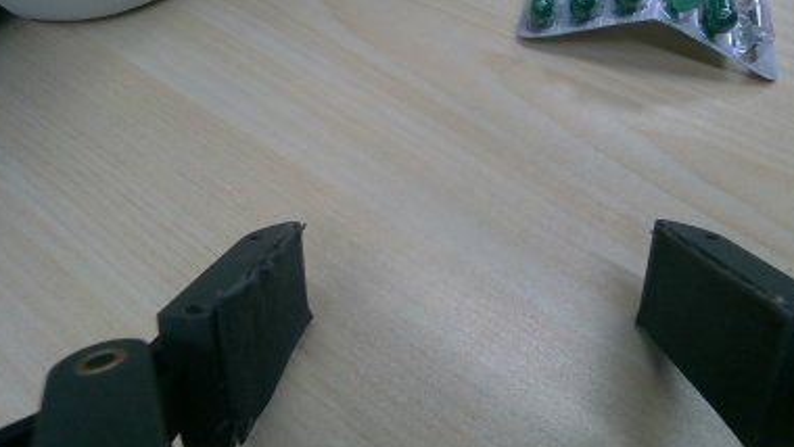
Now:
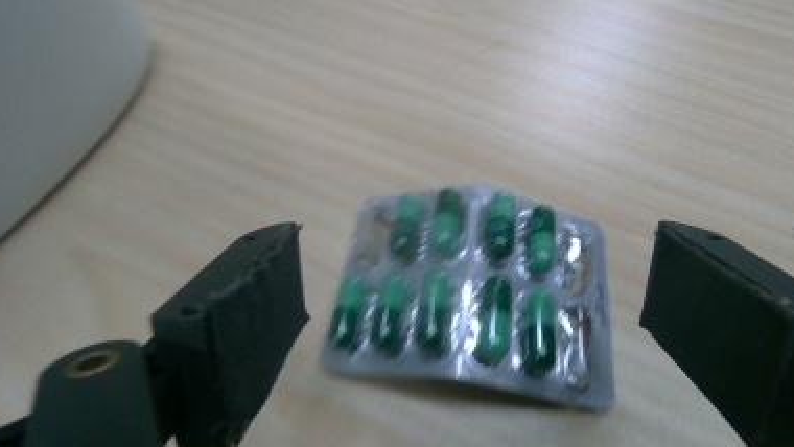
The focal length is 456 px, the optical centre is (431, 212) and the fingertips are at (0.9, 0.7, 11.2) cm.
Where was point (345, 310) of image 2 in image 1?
out of view
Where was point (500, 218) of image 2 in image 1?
out of view
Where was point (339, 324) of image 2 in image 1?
[538, 1]
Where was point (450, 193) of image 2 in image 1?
out of view
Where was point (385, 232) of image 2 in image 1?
out of view
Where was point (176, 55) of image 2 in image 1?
out of view
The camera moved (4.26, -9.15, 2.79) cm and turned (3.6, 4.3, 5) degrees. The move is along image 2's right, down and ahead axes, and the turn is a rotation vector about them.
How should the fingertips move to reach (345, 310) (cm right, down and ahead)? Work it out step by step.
In image 1: out of view, so can't triangulate
Estimated depth ≈ 12.4 cm
Right of the camera = (x − centre x) × depth ÷ focal length = (345 − 431) × 12.4 ÷ 456 = -2.3 cm
Down from the camera = (y − centre y) × depth ÷ focal length = (310 − 212) × 12.4 ÷ 456 = 2.7 cm
Offset = (right, down, depth) − fingertips = (-2.3, 2.7, 12.4) − (0.9, 0.7, 11.2) = (-3.2, 2.0, 1.2) cm
Would closing now pinch that exact spot? no
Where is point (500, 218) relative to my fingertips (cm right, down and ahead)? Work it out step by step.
In image 1: out of view, so can't triangulate
Estimated depth ≈ 13.0 cm
Right of the camera = (x − centre x) × depth ÷ focal length = (500 − 431) × 13.0 ÷ 456 = 2.0 cm
Down from the camera = (y − centre y) × depth ÷ focal length = (218 − 212) × 13.0 ÷ 456 = 0.2 cm
Offset = (right, down, depth) − fingertips = (2.0, 0.2, 13.0) − (0.9, 0.7, 11.2) = (1.1, -0.5, 1.8) cm
Would closing now pinch that exact spot? no
